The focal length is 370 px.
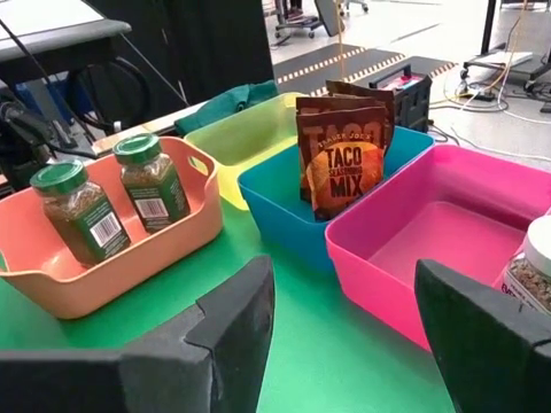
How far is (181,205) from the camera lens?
416 millimetres

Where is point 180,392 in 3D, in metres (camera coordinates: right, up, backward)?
(-0.013, -0.026, -0.052)

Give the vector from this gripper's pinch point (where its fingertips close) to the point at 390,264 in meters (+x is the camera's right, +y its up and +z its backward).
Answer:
(0.085, -0.035, -0.230)

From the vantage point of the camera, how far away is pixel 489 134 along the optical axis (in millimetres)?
2164

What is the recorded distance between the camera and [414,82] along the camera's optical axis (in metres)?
1.93

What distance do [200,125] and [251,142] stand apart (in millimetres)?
82

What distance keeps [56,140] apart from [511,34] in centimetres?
338.2

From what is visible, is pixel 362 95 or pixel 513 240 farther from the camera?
pixel 362 95

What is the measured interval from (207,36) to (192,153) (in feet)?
6.23

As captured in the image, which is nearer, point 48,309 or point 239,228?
point 48,309

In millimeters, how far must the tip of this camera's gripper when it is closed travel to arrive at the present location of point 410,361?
198

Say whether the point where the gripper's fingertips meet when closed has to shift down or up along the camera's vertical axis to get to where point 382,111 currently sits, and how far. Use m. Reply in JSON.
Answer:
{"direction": "up", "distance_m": 0.103}

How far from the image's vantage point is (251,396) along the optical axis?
87 mm

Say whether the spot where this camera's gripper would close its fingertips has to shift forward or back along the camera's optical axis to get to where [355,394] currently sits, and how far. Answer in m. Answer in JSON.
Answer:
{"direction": "forward", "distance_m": 0.146}

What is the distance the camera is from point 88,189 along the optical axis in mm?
366

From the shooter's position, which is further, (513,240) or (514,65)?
(514,65)

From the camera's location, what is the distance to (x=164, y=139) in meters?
0.46

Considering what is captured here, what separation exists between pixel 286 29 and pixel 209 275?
4929mm

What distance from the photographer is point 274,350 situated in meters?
0.29

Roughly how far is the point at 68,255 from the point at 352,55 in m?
3.78

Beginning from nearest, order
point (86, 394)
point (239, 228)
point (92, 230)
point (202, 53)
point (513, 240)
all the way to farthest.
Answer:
1. point (86, 394)
2. point (513, 240)
3. point (92, 230)
4. point (239, 228)
5. point (202, 53)

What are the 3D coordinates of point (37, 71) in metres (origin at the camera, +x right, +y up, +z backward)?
(-0.450, 0.257, -0.759)

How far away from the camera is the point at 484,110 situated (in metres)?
2.42

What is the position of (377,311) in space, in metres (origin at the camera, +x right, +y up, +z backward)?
(0.081, -0.083, -0.291)

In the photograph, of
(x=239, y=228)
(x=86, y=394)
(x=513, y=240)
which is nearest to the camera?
(x=86, y=394)

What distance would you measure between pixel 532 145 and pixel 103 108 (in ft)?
7.05

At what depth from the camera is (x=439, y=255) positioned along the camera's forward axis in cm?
33.6
